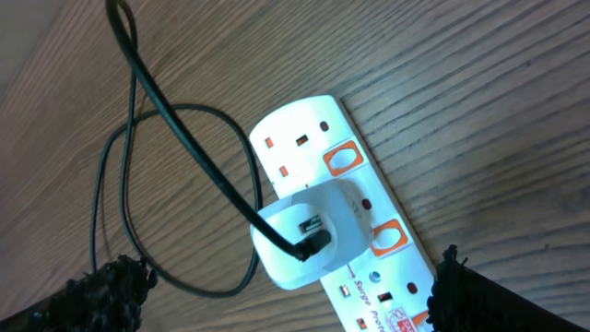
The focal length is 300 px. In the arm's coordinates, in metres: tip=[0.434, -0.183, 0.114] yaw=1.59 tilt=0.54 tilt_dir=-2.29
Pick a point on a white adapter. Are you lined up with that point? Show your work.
White adapter: at (323, 207)
Spot straight below the gripper: (343, 225)
Error right in the image ≈ -0.010 m
Error up in the image ≈ 0.008 m
Image right, in the arm's axes = (cos(yaw), sin(yaw)) = (cos(1.59), sin(1.59)) = (-0.019, 1.000)
Image up, in the arm's axes = (-sin(yaw), cos(yaw)) = (-1.000, -0.019)
Move = error right × image right + error up × image up = -0.010 × (-0.019, 1.000) + 0.008 × (-1.000, -0.019) = (-0.008, -0.010) m
Target = tip + move = (0.434, -0.183) + (-0.008, -0.010) = (0.426, -0.193) m
Length of the move = √((-0.008)² + (-0.010)²) = 0.013 m
Lined up (within 0.02 m)? 0.013 < 0.02, so yes
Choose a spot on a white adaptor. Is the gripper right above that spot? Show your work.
White adaptor: at (373, 273)
Spot straight below the gripper: (343, 225)
Error right in the image ≈ 0.011 m
Error up in the image ≈ -0.037 m
Image right, in the arm's axes = (cos(yaw), sin(yaw)) = (cos(1.59), sin(1.59)) = (-0.019, 1.000)
Image up, in the arm's axes = (-sin(yaw), cos(yaw)) = (-1.000, -0.019)
Move = error right × image right + error up × image up = 0.011 × (-0.019, 1.000) + (-0.037) × (-1.000, -0.019) = (0.037, 0.012) m
Target = tip + move = (0.434, -0.183) + (0.037, 0.012) = (0.471, -0.171) m
Length of the move = √(0.037² + 0.012²) = 0.039 m
Lined up (within 0.02 m)? 0.039 ≥ 0.02, so no
